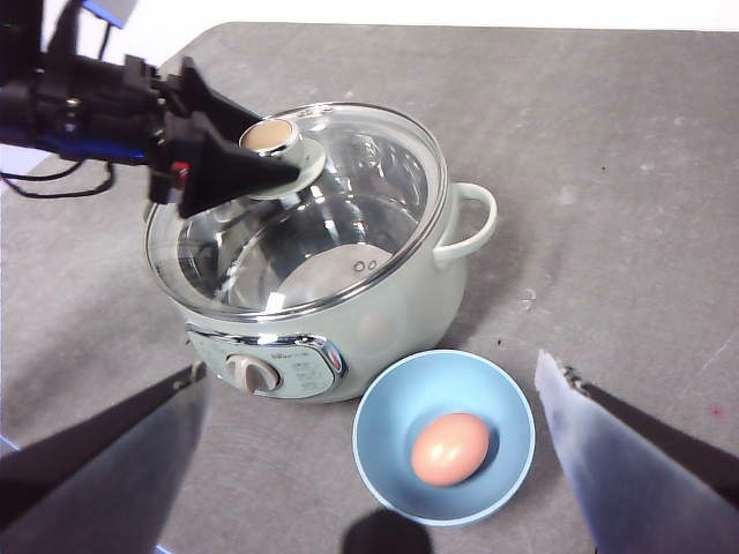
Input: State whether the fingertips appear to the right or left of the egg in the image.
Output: left
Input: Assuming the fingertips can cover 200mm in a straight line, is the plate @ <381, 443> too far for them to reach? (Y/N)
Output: Y.
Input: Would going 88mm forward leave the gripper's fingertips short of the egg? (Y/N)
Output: Y.
